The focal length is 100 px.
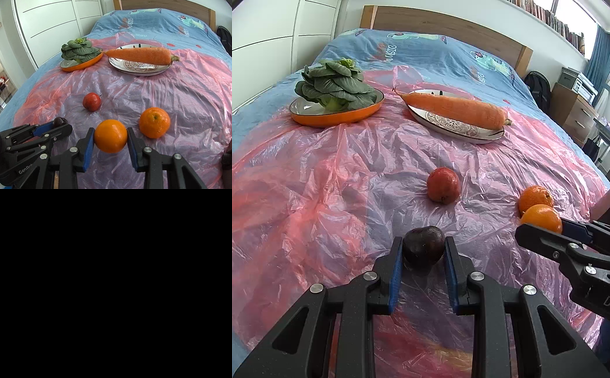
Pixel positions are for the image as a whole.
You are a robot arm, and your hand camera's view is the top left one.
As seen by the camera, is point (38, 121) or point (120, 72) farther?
point (120, 72)

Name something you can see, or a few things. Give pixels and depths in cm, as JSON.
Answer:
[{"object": "red apple", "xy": [91, 101], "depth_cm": 17.5}]

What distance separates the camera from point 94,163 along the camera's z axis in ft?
0.37

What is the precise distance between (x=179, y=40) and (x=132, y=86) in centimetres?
53.5

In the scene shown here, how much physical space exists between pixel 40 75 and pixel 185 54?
0.59 metres

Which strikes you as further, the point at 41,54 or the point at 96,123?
the point at 41,54

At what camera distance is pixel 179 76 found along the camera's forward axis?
0.21m

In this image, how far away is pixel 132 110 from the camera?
167 mm

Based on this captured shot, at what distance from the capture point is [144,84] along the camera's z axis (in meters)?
0.21

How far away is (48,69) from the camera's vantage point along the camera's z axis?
0.37 meters

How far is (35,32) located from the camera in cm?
57.5

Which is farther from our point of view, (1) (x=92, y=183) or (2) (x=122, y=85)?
(2) (x=122, y=85)

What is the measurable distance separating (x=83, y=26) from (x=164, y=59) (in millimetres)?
1293

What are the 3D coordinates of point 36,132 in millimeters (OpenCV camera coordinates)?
(-128, 58, 121)

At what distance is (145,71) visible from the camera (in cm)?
23.8

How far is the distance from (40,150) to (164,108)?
0.18 m

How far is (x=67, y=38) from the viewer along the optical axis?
94.3 centimetres

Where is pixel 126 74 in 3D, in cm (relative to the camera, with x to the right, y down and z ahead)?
(2.6, -4.7, 24.2)
